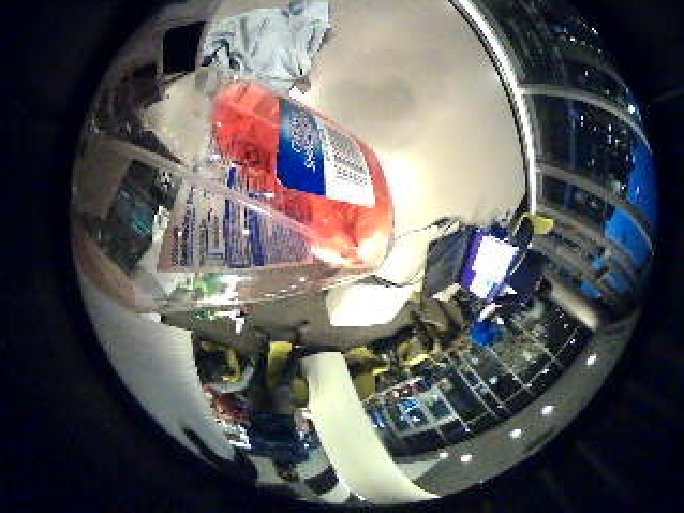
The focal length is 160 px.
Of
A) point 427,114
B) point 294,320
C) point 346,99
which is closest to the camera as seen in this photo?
point 346,99

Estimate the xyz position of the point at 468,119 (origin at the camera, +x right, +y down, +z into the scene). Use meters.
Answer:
(0.402, -0.413, 0.284)

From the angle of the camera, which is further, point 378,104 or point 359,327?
point 359,327

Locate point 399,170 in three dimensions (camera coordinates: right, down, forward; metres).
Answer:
(0.145, -0.213, 0.350)

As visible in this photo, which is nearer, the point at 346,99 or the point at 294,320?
the point at 346,99

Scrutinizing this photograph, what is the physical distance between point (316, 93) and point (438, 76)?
353 mm

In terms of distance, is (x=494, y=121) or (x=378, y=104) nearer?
(x=378, y=104)

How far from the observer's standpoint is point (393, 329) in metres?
2.575

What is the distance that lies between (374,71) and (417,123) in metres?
0.169

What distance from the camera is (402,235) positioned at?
1.556 ft

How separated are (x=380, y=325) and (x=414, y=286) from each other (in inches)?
75.13

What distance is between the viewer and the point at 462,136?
31.8 centimetres

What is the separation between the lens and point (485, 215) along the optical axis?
1.844 ft

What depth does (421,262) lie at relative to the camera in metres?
0.582

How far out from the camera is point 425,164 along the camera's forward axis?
1.159 ft

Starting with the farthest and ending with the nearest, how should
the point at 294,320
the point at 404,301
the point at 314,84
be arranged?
the point at 294,320 > the point at 404,301 > the point at 314,84

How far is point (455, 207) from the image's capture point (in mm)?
474

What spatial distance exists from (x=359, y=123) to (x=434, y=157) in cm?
24.3

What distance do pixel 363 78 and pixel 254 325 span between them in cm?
212.1

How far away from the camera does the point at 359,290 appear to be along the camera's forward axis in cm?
114.4

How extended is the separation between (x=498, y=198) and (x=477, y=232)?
0.273 meters

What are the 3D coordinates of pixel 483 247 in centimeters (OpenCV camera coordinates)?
(58.1, 0.1, 52.3)

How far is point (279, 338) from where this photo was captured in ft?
6.284
